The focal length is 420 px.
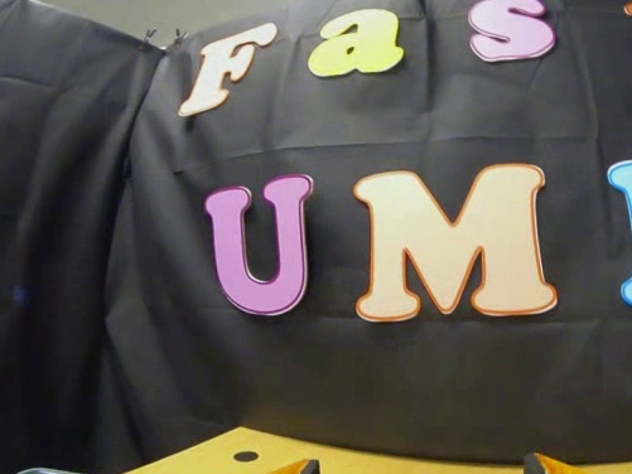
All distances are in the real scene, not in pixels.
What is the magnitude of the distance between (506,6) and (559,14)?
13.9 centimetres

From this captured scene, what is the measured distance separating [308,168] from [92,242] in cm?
69.3

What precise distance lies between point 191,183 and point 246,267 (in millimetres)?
337

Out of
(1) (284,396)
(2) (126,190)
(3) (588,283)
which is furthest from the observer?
(2) (126,190)

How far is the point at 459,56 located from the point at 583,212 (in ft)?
1.695

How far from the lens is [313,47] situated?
1.049 m

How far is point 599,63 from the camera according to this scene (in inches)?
26.01

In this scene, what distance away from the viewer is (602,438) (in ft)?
1.643

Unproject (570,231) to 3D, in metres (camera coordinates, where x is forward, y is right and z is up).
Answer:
(0.603, 0.434, 0.022)

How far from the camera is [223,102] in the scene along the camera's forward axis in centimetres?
110.8

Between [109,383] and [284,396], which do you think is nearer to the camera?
[284,396]

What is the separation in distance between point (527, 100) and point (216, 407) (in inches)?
42.56

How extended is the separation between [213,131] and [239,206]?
0.309 metres

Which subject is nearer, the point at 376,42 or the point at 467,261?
the point at 467,261

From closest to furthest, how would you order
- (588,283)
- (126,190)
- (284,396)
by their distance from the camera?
1. (588,283)
2. (284,396)
3. (126,190)

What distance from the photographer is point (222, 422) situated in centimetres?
91.8

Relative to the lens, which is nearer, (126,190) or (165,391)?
(165,391)

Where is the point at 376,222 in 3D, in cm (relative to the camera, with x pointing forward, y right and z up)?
(76.5, 11.4, 3.2)

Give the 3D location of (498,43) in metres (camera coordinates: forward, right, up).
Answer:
(0.792, 0.386, 0.536)

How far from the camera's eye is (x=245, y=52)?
1.173m

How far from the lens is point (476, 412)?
622 mm

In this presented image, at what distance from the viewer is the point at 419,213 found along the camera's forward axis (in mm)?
731

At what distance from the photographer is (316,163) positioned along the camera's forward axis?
0.873 m
